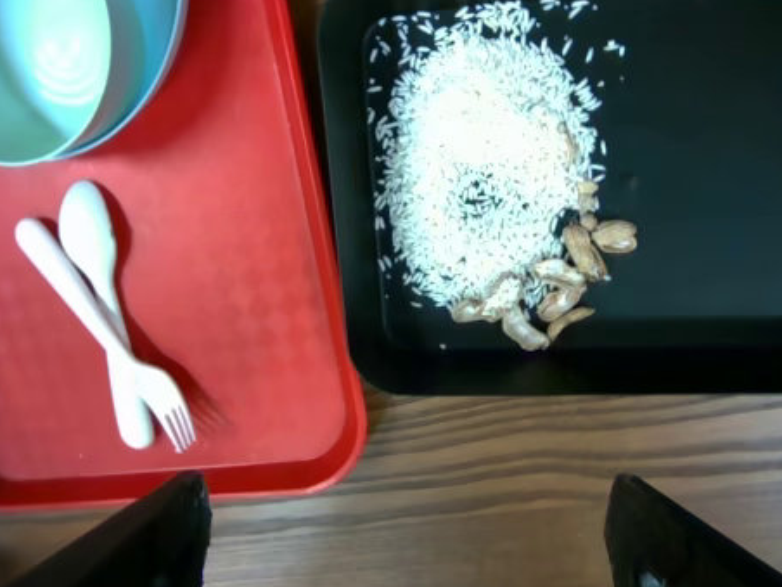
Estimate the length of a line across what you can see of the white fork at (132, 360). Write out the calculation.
Actual span ≈ 15.7 cm
Edge pixels: (24, 220), (194, 441)
Apparent span = √((194 − 24)² + (441 − 220)²) = 279 px
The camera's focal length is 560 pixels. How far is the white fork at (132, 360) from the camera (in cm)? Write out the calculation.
Distance from the camera = focal length × actual span ÷ apparent span = 560 × 15.7 ÷ 279 = 31.5 cm
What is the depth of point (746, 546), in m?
0.301
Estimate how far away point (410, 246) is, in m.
0.286
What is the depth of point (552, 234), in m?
0.272
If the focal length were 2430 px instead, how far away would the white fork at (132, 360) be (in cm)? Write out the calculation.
Distance from the camera = focal length × actual span ÷ apparent span = 2430 × 15.7 ÷ 279 = 136.7 cm
